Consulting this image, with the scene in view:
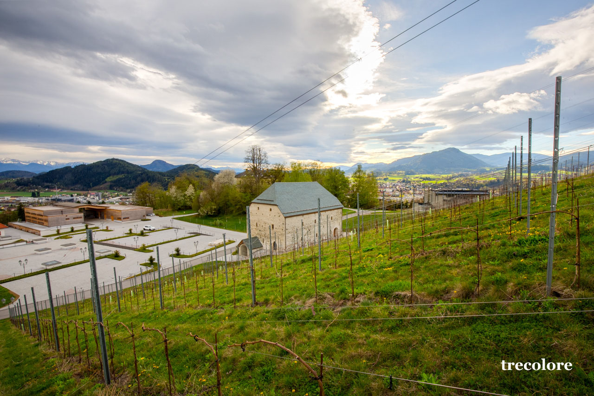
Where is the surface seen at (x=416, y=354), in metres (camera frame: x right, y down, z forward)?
(1.67, 2.20, 3.32)

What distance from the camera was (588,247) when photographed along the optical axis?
4.48 m

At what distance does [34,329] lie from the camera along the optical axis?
11039 mm

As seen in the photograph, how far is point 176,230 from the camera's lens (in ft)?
131

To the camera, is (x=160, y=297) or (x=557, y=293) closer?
(x=557, y=293)

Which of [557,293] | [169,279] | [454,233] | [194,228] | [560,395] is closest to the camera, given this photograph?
[560,395]

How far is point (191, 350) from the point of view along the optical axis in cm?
492

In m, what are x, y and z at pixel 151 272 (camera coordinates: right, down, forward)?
(-14.18, 7.28, 23.03)

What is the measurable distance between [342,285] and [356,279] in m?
0.52

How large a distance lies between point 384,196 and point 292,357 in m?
11.4

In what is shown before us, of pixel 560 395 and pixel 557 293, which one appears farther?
pixel 557 293

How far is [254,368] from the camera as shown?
13.1ft

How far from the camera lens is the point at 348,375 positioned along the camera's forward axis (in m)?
3.27

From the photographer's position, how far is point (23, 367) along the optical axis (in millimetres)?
6285

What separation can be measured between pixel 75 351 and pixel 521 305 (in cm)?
1100

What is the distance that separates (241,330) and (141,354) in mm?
2367

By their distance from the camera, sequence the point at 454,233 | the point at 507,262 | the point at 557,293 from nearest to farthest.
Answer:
the point at 557,293
the point at 507,262
the point at 454,233

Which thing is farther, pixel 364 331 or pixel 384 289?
pixel 384 289

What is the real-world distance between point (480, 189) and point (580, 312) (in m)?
25.1

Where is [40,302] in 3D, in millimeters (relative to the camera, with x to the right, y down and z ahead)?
(-19720, 8016, 18141)

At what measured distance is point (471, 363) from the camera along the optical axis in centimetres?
299

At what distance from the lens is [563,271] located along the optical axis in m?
3.95

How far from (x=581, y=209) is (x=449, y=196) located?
1882cm
